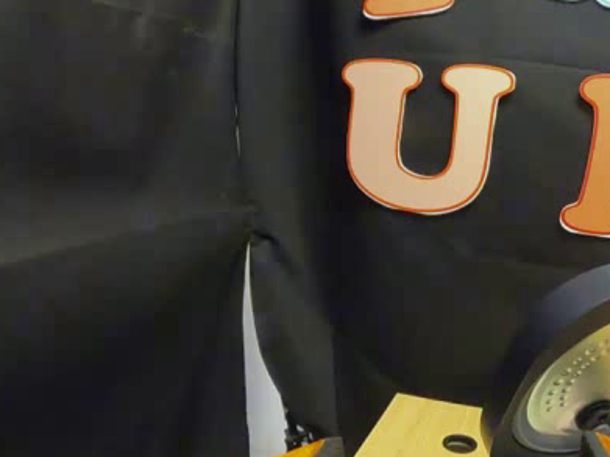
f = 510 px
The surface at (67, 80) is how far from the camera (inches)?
About 25.0 in from the camera.
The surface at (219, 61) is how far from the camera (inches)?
About 38.8 in from the camera.
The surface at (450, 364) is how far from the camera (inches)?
About 36.7 in from the camera.
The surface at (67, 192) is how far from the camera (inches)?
About 25.9 in from the camera.
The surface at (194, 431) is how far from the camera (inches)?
About 37.2 in from the camera.
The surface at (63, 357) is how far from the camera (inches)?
About 25.1 in from the camera.
